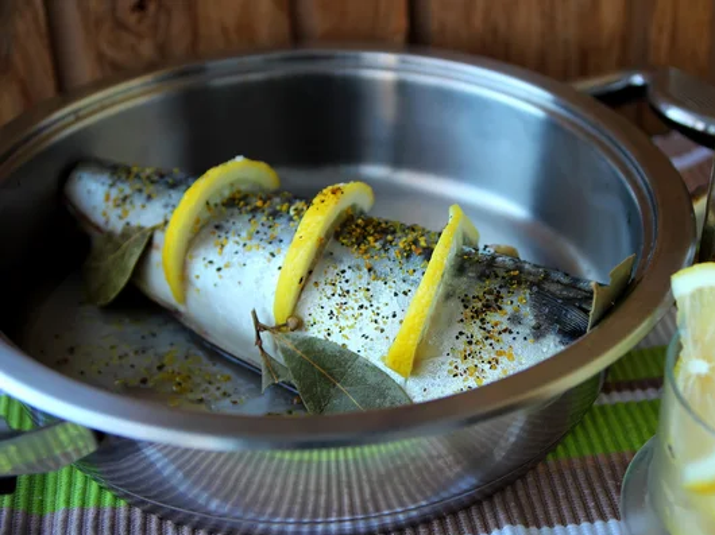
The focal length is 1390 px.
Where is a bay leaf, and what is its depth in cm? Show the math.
Pixel: (336, 376)
Edges: (273, 337), (409, 403)
Size in pixels = sqrt((409 - 273)^2 + (403 - 337)^2) = 151 px
True size ≈ 5.4 cm
Distance = focal length * true size / size in pixels = 1390 * 5.4 / 151 = 49.7 cm
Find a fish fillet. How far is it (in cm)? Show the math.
Pixel: (340, 282)
Edges: (73, 213), (575, 338)
Size in pixels = sqrt((575 - 73)^2 + (338 - 213)^2) = 517 px
True size ≈ 19.2 cm
Distance = focal length * true size / size in pixels = 1390 * 19.2 / 517 = 51.6 cm
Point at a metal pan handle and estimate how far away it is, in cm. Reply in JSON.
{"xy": [667, 99], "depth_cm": 60.1}
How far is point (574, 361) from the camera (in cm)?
45.0
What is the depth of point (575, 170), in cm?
60.4
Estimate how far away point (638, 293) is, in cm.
48.0
